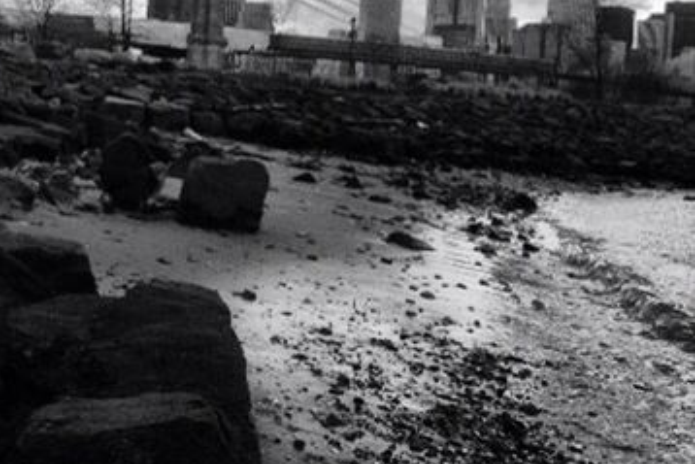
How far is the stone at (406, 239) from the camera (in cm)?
745.3
